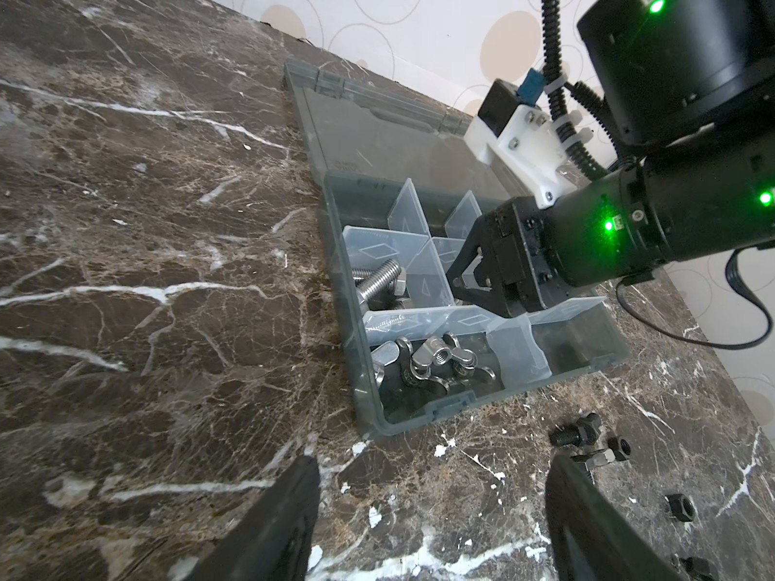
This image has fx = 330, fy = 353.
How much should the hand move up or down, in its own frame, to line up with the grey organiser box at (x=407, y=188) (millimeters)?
Up 30 mm.
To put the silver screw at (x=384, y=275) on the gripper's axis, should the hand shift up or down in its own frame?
Down.
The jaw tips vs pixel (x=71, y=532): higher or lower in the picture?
Higher.
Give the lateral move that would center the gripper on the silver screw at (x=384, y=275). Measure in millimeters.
Left 37 mm.
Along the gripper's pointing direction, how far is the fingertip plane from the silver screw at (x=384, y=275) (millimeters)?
About 177 mm.
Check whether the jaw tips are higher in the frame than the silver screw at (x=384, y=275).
No.
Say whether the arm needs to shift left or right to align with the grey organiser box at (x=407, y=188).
Left.
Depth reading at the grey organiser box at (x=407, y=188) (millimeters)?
About 297 mm.
